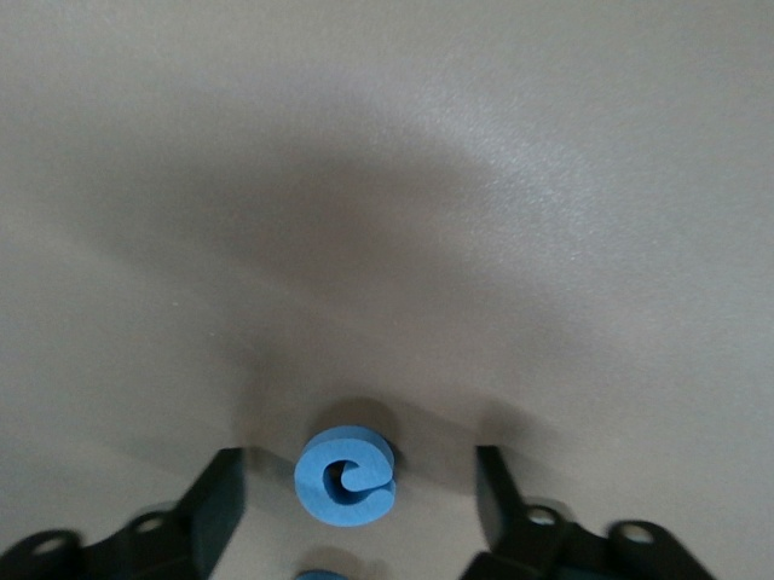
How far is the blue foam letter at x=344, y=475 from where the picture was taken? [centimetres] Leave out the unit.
14.3

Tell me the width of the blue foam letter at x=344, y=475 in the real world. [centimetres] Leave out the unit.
3.0

